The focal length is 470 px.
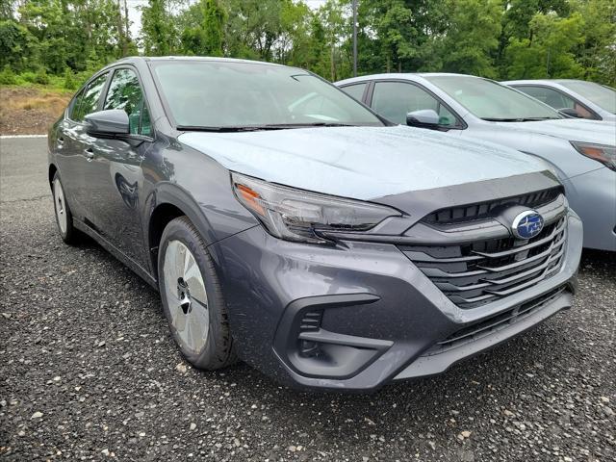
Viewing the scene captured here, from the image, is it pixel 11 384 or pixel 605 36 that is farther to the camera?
pixel 605 36

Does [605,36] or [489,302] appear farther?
[605,36]

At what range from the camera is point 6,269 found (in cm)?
362

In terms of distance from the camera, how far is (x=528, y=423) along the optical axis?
1898mm

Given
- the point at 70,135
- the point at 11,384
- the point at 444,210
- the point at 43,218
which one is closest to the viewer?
the point at 444,210

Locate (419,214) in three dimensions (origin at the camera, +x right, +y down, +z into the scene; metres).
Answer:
(0.39, -0.06, 1.65)

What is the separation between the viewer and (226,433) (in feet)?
6.07

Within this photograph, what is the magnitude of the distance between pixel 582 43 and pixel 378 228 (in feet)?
119

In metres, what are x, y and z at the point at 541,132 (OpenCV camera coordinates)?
(1.84, -0.78, 3.71)

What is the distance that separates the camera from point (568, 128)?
149 inches

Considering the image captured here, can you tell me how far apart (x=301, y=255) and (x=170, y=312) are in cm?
105

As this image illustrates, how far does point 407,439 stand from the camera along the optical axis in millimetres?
1821

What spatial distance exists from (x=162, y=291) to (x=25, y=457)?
920 millimetres

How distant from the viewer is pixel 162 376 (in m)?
2.23

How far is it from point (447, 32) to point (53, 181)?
39737mm

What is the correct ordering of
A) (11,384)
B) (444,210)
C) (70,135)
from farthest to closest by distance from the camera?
(70,135) → (11,384) → (444,210)

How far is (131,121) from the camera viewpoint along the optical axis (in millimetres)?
2670

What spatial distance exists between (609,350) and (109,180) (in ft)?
9.69

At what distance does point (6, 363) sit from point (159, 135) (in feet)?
4.49

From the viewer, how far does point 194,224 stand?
1.99 metres

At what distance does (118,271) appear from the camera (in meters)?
3.55

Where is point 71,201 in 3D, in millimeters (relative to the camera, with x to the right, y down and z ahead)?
(-1867, -232, 3711)
